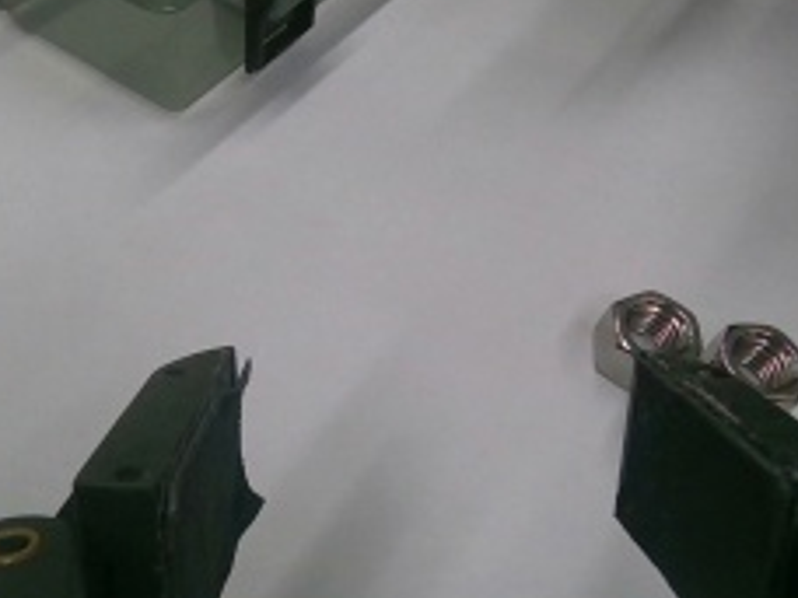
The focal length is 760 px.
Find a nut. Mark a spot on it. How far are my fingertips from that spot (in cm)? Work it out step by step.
Where the fingertips would meet: pixel (424, 412), depth: about 11.2 cm
Nut: pixel (649, 323), depth: about 17.3 cm
Forward = object depth - fingertip depth = 17.3 - 11.2 = 6.1 cm
Right of the fingertips: about 5.7 cm
Down from the fingertips: about -1.9 cm
Total distance = sqrt(forward^2 + right^2 + down^2) = sqrt(6.1^2 + 5.7^2 + (-1.9)^2) = 8.6 cm
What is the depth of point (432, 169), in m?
0.204
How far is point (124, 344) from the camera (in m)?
0.168
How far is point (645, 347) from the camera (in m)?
0.170
